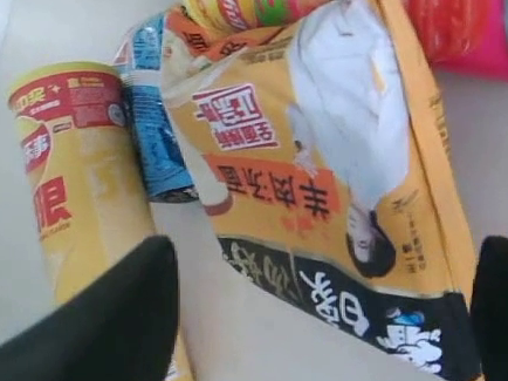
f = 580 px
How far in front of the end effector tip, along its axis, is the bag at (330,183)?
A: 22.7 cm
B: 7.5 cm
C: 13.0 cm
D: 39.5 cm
B: 7.5 cm
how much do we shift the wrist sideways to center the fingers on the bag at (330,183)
Right 0.2 cm.
